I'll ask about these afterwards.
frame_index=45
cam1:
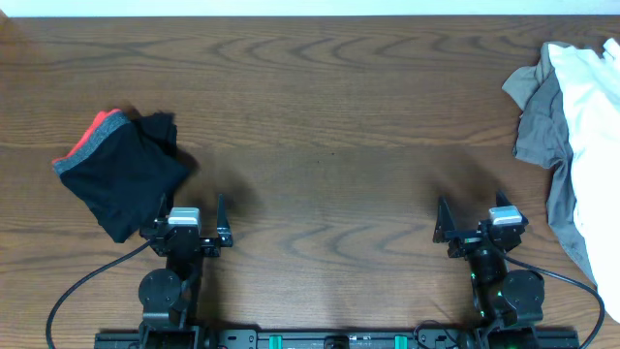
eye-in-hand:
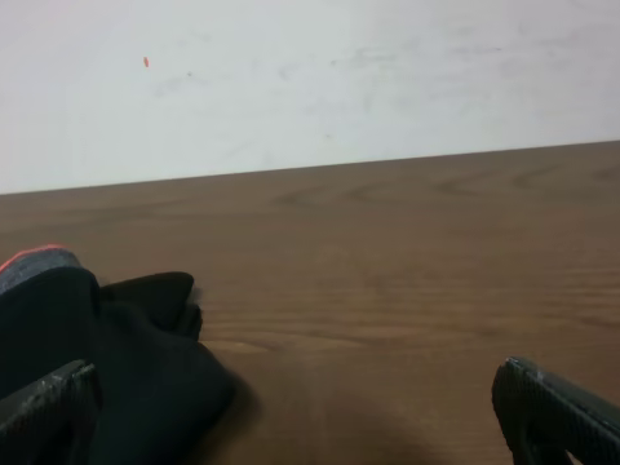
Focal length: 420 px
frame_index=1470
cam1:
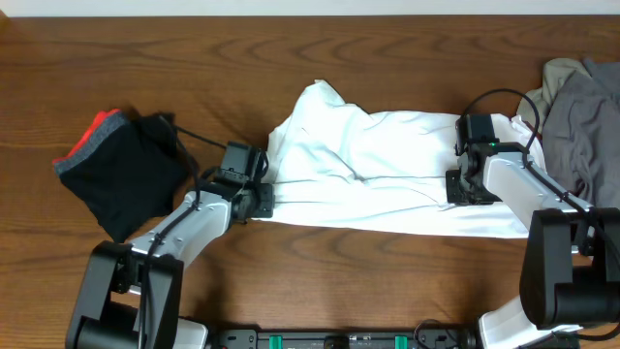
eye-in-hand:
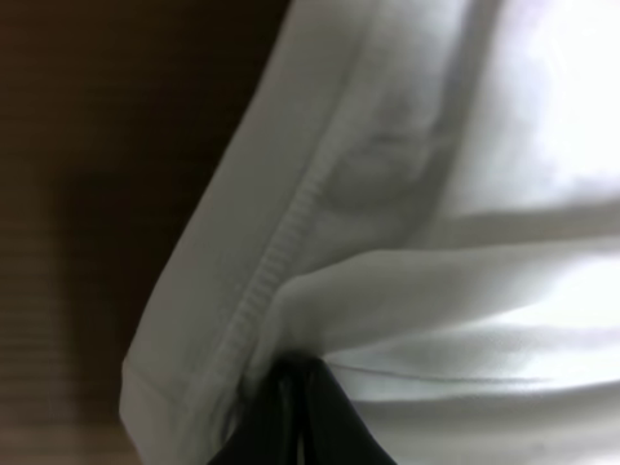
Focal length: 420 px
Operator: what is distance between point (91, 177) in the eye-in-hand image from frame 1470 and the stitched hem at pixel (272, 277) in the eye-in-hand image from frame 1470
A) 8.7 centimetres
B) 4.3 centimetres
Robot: B
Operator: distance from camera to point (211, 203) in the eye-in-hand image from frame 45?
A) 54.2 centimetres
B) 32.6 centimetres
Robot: A
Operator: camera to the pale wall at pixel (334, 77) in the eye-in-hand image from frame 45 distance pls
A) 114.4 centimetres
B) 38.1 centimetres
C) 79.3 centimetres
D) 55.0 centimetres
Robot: D
